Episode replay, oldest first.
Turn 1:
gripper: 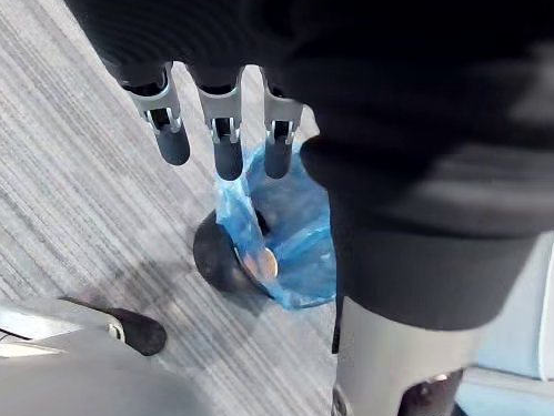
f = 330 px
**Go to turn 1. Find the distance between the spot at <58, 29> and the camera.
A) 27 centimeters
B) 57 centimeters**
B

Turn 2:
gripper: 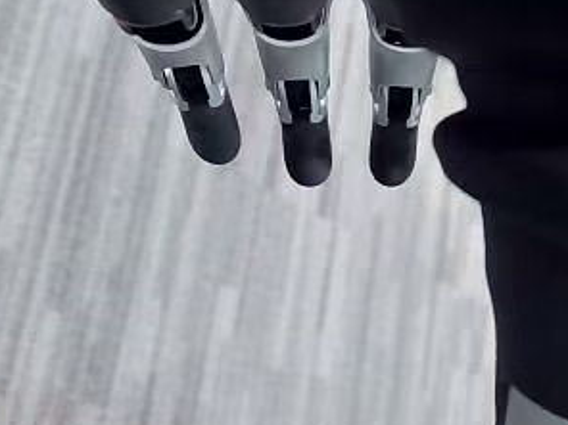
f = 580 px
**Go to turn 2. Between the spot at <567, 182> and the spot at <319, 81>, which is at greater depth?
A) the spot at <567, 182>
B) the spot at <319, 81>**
B

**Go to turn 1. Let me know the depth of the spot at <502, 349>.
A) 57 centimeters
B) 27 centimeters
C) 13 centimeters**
A

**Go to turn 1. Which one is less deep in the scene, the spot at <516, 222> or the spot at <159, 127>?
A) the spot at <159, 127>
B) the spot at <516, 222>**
B

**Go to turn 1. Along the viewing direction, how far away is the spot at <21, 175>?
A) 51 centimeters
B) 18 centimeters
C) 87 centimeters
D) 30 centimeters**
A

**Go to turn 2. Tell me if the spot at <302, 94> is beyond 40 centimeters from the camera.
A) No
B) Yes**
A

